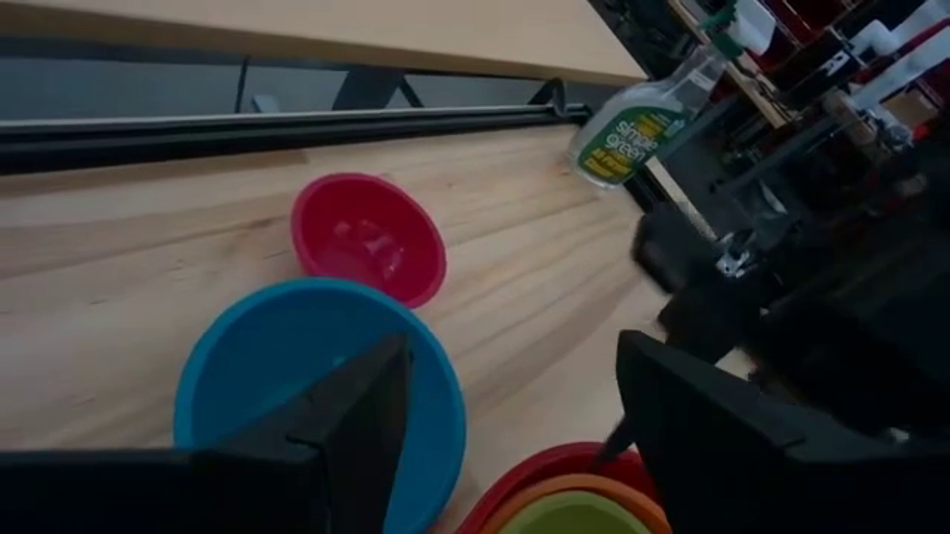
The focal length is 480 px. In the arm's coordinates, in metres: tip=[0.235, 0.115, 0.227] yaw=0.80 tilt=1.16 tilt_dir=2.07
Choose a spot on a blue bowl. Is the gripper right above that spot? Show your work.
Blue bowl: at (297, 371)
Spot straight below the gripper: below the image
Gap right in the image ~ -0.005 m
Gap up in the image ~ 0.093 m
Image right, in the arm's axes = (cos(yaw), sin(yaw)) = (cos(0.80), sin(0.80)) = (0.697, 0.717)
Image up, in the arm's axes = (-sin(yaw), cos(yaw)) = (-0.717, 0.697)
Move = gap right * image right + gap up * image up = -0.005 * (0.697, 0.717) + 0.093 * (-0.717, 0.697) = (-0.070, 0.061) m
Target = tip + move = (0.235, 0.115) + (-0.070, 0.061) = (0.165, 0.176) m
Distance to move = sqrt((-0.070)**2 + 0.061**2) = 0.093 m
Lined up (within 0.02 m)? 0.093 >= 0.02, so no
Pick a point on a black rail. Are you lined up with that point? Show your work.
Black rail: at (267, 126)
Spot straight below the gripper: below the image
Gap right in the image ~ -0.083 m
Gap up in the image ~ 0.285 m
Image right, in the arm's axes = (cos(yaw), sin(yaw)) = (cos(0.80), sin(0.80)) = (0.697, 0.717)
Image up, in the arm's axes = (-sin(yaw), cos(yaw)) = (-0.717, 0.697)
Move = gap right * image right + gap up * image up = -0.083 * (0.697, 0.717) + 0.285 * (-0.717, 0.697) = (-0.262, 0.139) m
Target = tip + move = (0.235, 0.115) + (-0.262, 0.139) = (-0.027, 0.254) m
Distance to move = sqrt((-0.262)**2 + 0.139**2) = 0.297 m
Lined up (within 0.02 m)? 0.297 >= 0.02, so no
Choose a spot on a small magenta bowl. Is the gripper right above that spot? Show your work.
Small magenta bowl: at (368, 238)
Spot straight below the gripper: below the image
Gap right in the image ~ 0.017 m
Gap up in the image ~ 0.210 m
Image right, in the arm's axes = (cos(yaw), sin(yaw)) = (cos(0.80), sin(0.80)) = (0.697, 0.717)
Image up, in the arm's axes = (-sin(yaw), cos(yaw)) = (-0.717, 0.697)
Move = gap right * image right + gap up * image up = 0.017 * (0.697, 0.717) + 0.210 * (-0.717, 0.697) = (-0.139, 0.159) m
Target = tip + move = (0.235, 0.115) + (-0.139, 0.159) = (0.096, 0.274) m
Distance to move = sqrt((-0.139)**2 + 0.159**2) = 0.211 m
Lined up (within 0.02 m)? 0.211 >= 0.02, so no
